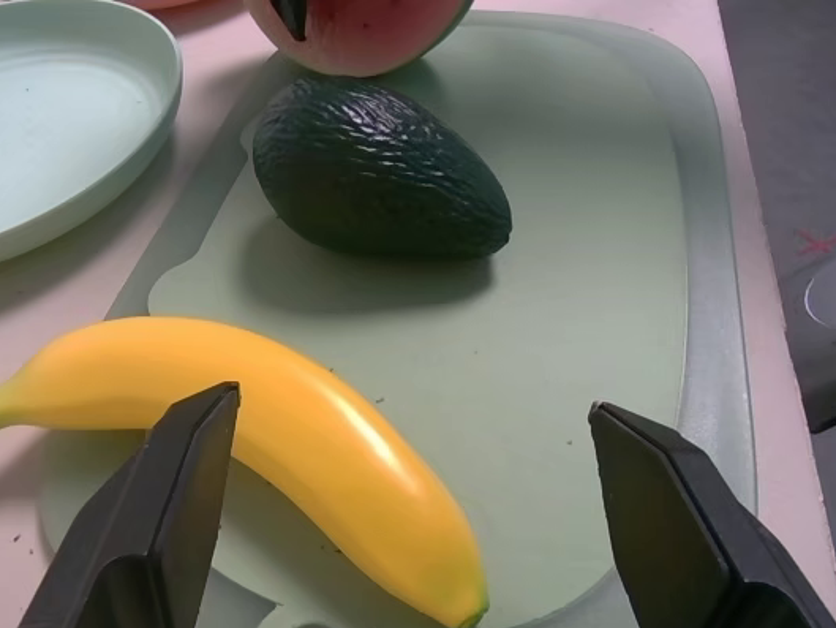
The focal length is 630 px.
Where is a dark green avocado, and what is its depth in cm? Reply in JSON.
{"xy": [361, 170], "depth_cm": 21.1}
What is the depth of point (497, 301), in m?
0.225
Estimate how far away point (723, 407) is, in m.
0.193
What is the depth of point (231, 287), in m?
0.242
